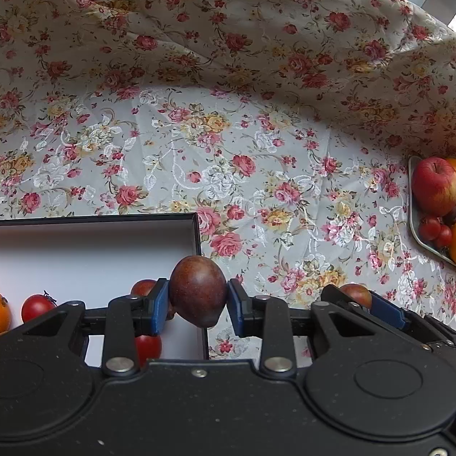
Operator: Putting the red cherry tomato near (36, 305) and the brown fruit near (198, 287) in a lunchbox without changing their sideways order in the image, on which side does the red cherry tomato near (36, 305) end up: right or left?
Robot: left
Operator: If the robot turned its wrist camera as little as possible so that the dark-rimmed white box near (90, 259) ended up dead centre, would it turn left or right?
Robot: left
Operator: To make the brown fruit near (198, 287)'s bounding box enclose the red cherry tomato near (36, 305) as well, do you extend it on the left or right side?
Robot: left
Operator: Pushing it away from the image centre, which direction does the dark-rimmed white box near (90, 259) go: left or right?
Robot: left
